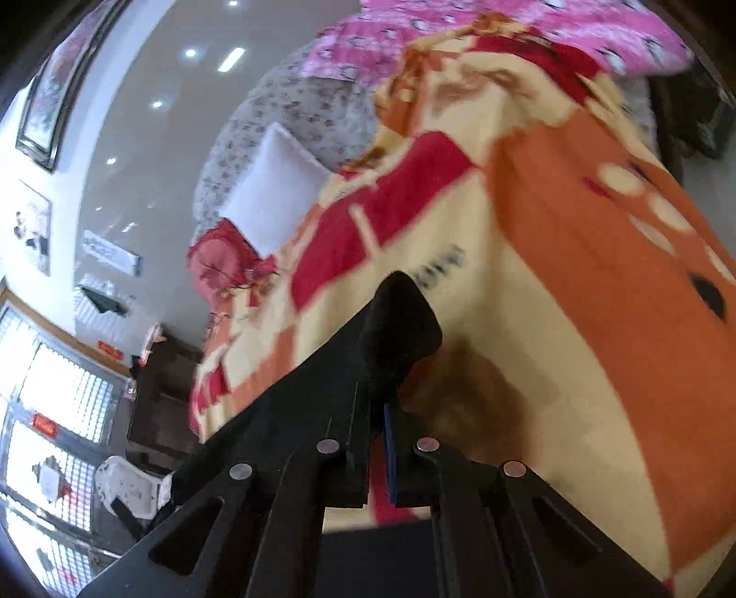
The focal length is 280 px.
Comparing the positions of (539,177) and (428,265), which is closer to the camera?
(539,177)

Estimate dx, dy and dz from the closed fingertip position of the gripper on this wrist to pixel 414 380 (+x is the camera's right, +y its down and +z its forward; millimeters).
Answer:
(30, 12, 81)

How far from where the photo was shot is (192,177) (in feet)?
3.368

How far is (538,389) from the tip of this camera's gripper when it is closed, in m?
0.094

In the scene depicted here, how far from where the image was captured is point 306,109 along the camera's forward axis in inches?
28.02

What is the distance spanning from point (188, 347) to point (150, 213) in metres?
1.112

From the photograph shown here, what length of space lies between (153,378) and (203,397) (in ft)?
4.884

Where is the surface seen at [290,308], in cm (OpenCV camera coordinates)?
(-10.3, -1.0, 34.4)

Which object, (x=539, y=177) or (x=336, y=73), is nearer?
(x=539, y=177)

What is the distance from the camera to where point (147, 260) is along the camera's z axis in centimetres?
129.1

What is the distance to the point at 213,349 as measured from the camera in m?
0.836

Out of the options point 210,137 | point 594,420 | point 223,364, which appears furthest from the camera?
point 210,137

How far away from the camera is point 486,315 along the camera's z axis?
0.184 metres

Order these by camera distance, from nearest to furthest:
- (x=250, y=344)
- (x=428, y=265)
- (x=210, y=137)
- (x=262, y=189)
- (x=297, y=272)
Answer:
1. (x=428, y=265)
2. (x=297, y=272)
3. (x=250, y=344)
4. (x=262, y=189)
5. (x=210, y=137)

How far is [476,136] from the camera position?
0.216 m

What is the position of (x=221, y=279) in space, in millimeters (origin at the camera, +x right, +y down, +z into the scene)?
(-558, -134, 939)

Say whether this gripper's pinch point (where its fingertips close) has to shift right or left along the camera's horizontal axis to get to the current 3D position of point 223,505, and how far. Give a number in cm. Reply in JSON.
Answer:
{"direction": "left", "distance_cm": 3.8}

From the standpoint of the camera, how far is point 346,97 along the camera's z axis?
70.0 cm

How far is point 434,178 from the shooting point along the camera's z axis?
245 mm

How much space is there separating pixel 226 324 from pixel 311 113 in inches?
29.32

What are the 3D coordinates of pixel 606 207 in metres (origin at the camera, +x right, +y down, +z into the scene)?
(0.143, -0.067, 0.120)

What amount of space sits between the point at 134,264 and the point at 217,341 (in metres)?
1.150

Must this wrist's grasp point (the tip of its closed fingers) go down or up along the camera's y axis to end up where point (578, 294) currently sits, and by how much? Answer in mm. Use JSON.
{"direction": "up", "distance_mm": 49}

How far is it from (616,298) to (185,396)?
2947mm

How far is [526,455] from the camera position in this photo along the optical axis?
0.127 metres

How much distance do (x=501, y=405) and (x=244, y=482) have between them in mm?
144

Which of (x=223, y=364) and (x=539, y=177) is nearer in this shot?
(x=539, y=177)
